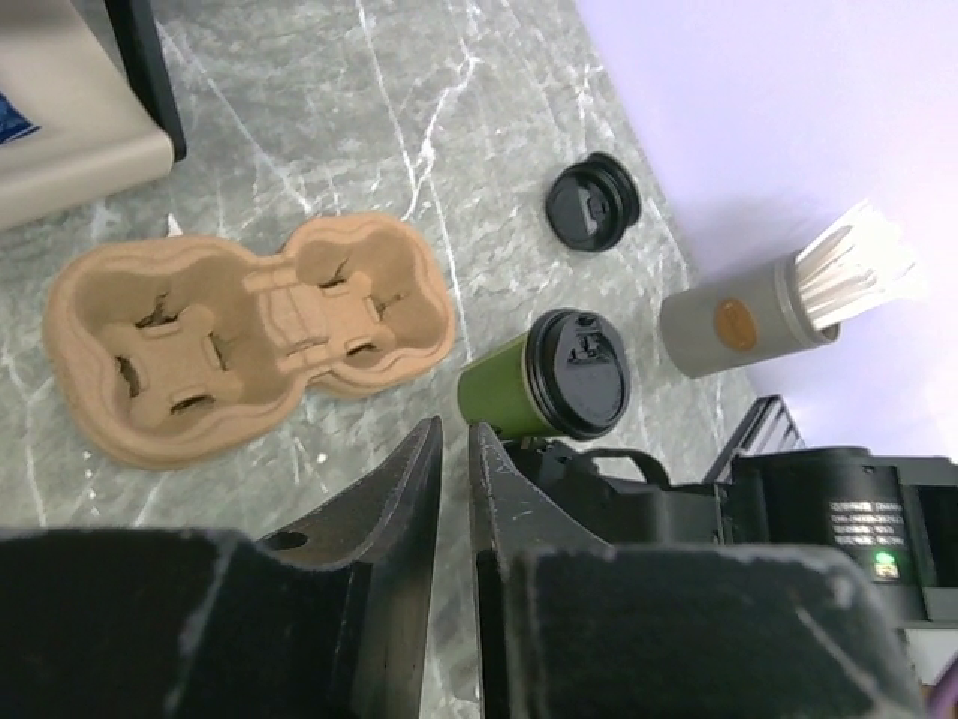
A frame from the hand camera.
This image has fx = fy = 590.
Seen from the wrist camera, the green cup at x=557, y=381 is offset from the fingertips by 0.053 m right.
